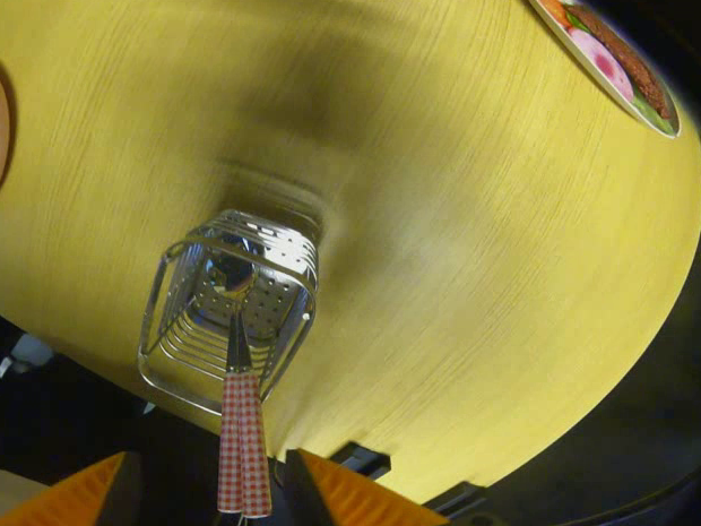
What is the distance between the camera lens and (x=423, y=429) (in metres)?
0.313

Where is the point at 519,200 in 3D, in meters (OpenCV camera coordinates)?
(0.129, -0.055, 0.250)

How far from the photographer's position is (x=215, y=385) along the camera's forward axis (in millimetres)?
289

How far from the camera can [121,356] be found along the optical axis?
281 mm

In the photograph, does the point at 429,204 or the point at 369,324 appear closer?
the point at 429,204

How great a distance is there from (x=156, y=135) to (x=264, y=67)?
0.309ft

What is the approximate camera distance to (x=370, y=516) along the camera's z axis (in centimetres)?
8.1

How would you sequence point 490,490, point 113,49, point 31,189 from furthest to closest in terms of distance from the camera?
point 490,490 → point 31,189 → point 113,49

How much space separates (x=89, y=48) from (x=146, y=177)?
0.141m

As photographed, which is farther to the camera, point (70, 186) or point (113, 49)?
point (70, 186)

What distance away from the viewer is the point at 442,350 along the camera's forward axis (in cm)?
28.6

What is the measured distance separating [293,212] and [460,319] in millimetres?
153

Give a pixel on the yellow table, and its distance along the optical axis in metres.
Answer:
[451,233], 0.256 metres

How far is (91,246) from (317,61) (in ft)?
0.788

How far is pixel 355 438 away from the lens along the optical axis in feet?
1.027

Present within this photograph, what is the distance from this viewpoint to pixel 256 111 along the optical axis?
0.733ft

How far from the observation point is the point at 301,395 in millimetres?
295

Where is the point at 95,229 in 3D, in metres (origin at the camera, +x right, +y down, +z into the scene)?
(-0.196, -0.038, 0.243)
